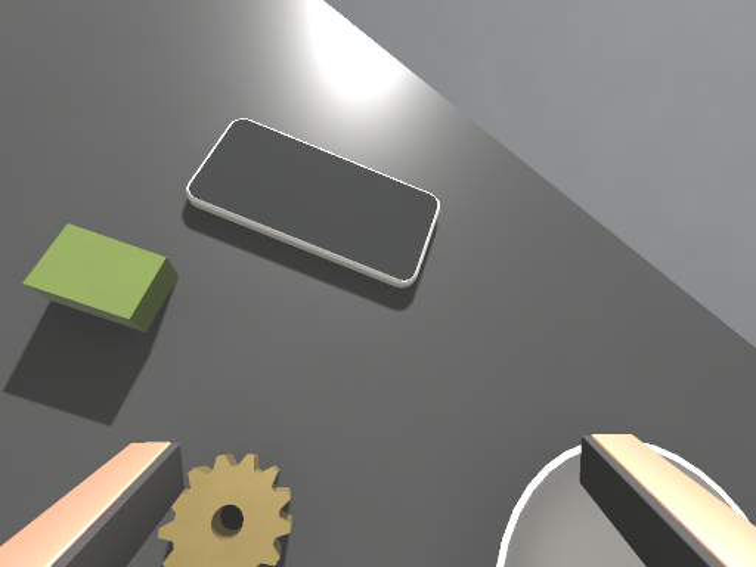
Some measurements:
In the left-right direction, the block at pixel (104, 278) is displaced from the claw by 12.9 cm to the left.
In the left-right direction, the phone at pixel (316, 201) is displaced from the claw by 3.8 cm to the left.
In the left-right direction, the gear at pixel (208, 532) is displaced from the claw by 6.8 cm to the left.
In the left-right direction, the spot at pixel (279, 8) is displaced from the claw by 7.8 cm to the left.
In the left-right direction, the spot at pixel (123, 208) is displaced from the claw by 14.5 cm to the left.
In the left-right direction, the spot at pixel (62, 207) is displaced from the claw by 17.4 cm to the left.
